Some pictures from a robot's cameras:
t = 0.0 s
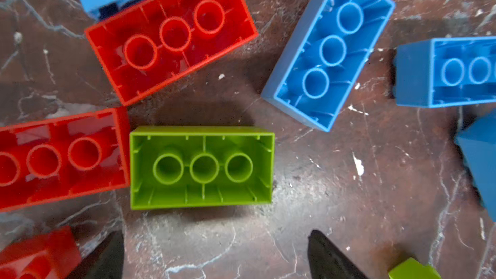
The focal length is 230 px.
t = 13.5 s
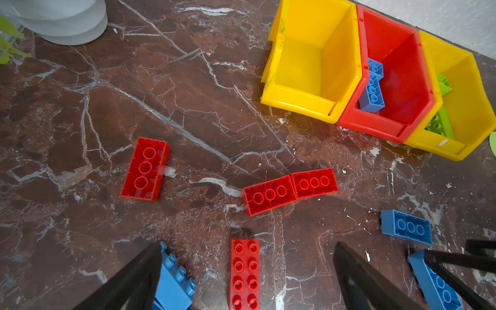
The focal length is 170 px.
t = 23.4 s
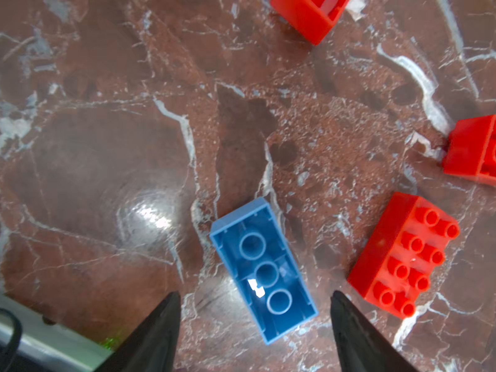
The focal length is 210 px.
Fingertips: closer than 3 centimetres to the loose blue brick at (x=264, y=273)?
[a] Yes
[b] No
[a] Yes
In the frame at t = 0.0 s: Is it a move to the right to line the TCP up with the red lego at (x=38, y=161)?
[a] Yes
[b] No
[b] No
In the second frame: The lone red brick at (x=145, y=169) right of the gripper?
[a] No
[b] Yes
[a] No
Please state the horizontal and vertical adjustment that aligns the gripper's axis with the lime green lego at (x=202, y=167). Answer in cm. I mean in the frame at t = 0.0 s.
Left 0.5 centimetres / up 1.6 centimetres
